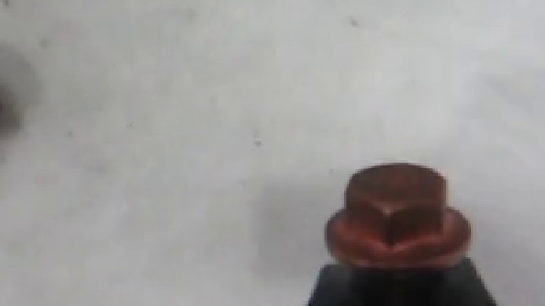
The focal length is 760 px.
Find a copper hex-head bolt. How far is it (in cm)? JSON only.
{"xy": [395, 225], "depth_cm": 9.6}
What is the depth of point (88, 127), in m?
0.187
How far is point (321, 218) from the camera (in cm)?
18.5
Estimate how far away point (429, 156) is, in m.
0.183
